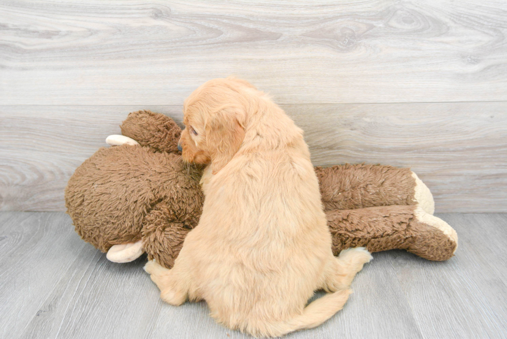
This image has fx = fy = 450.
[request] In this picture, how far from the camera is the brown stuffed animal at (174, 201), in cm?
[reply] Approx. 58 cm
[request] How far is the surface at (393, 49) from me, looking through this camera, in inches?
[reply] Approx. 24 in
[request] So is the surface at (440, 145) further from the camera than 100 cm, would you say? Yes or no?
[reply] No
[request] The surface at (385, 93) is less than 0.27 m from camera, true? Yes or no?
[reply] No
